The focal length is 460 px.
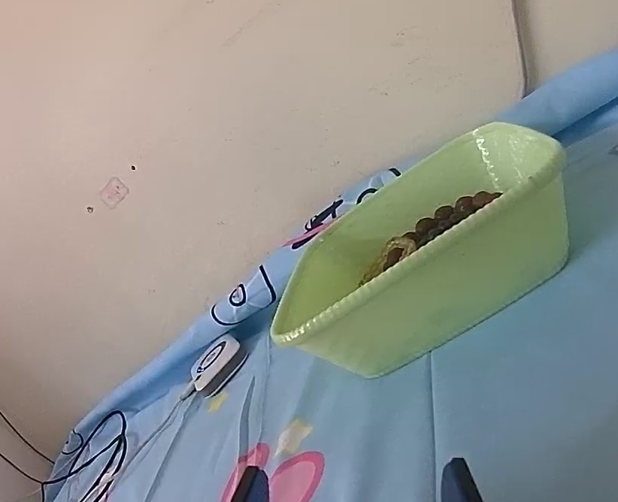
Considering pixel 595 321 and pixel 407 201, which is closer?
pixel 595 321

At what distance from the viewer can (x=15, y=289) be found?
1.796ft

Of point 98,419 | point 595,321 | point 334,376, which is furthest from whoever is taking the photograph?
point 98,419

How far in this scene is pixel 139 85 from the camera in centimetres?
41.3

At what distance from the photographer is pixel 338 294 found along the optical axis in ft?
1.057

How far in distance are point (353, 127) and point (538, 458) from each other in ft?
1.075

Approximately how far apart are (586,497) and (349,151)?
0.349 m

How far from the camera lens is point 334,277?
0.338m

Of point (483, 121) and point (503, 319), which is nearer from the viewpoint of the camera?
point (503, 319)

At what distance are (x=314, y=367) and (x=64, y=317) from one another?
0.417 meters

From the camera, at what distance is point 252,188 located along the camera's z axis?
0.442 meters

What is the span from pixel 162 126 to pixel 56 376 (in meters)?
0.420

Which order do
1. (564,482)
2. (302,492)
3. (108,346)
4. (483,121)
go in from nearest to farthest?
(564,482)
(302,492)
(483,121)
(108,346)

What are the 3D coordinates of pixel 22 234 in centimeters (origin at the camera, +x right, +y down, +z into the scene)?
(-36.0, -4.2, 50.8)

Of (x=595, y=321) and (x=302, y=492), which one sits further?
(x=302, y=492)

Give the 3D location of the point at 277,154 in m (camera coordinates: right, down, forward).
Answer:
(-0.030, -0.090, 0.424)

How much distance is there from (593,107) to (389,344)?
0.857 feet

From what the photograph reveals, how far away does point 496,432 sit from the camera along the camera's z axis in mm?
150

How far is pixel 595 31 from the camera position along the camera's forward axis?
1.030ft

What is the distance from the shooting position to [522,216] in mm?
184

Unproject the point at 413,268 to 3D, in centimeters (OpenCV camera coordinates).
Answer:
(4.4, 0.7, 19.5)

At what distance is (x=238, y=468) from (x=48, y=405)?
0.549 m

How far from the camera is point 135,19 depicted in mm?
384
